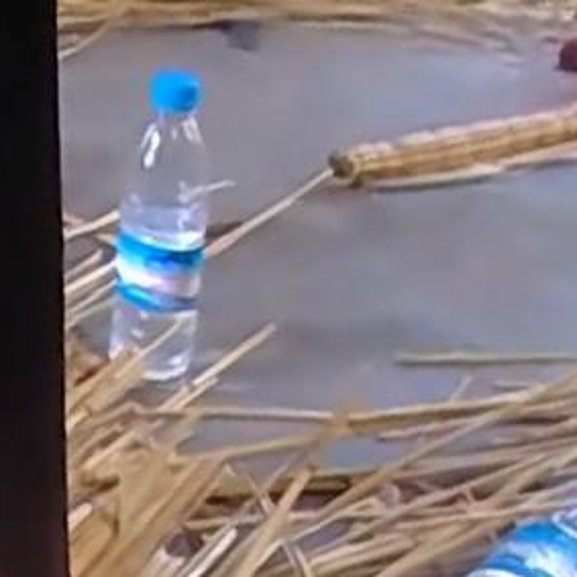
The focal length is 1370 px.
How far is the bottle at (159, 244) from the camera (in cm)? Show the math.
Edges: (177, 68), (145, 380)
Real size ≈ 22.5 cm
Apparent size = √((177 - 145)² + (380 - 68)²) = 314 px
Depth = focal length · real size / apparent size = 1370 · 22.5 / 314 = 98.2 cm
